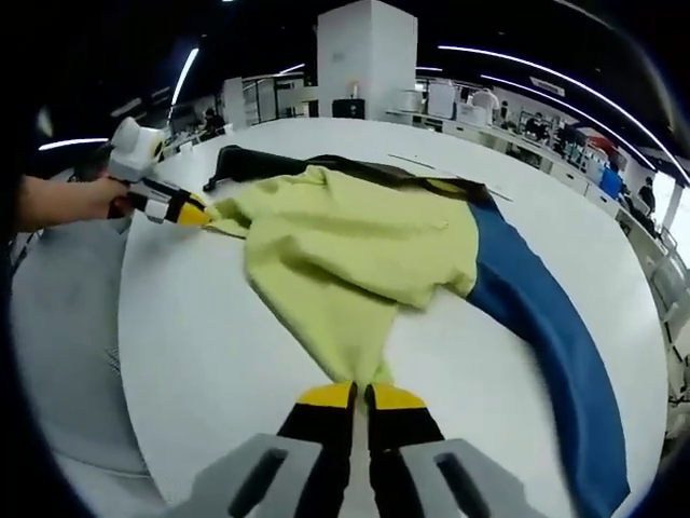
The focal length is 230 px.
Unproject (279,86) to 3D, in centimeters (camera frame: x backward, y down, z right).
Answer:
(-387.8, -458.4, -186.0)

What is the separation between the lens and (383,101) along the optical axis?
2035mm

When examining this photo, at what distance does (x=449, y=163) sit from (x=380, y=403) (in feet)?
1.726

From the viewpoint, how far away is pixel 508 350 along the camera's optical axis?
135 mm

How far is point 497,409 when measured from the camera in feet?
0.344

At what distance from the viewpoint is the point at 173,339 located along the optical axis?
0.135 metres

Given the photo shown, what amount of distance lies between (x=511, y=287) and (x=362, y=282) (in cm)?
12.6

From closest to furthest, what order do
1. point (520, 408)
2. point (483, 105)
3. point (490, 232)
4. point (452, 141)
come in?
point (520, 408), point (490, 232), point (452, 141), point (483, 105)

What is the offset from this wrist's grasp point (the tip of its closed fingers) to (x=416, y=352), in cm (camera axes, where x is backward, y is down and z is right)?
(-1.2, -0.5, 2.8)

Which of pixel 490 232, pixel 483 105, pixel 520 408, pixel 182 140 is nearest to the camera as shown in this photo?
pixel 520 408

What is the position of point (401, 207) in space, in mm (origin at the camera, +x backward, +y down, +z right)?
(-266, -83, 55)

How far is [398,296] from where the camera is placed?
0.165 meters

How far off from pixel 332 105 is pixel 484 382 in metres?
2.897

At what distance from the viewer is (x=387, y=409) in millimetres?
83

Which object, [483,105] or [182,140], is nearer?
[483,105]

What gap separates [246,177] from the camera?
0.366 m

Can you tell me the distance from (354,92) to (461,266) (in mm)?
2679

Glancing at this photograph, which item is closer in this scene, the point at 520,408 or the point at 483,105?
the point at 520,408

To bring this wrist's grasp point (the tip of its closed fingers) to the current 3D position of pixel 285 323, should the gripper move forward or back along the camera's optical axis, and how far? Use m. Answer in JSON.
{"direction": "forward", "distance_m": 0.027}

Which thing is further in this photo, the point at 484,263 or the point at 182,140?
the point at 182,140

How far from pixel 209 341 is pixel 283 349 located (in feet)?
0.197

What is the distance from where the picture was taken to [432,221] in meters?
0.243

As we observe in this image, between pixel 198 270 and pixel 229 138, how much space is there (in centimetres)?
114.4

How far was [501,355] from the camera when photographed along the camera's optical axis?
5.21 inches

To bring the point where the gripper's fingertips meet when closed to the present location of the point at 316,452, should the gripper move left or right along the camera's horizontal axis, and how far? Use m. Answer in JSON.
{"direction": "left", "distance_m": 0.023}

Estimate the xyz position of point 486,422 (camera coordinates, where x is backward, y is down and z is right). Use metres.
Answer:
(-0.100, 0.089, 0.079)

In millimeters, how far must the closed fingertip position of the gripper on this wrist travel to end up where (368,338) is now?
21
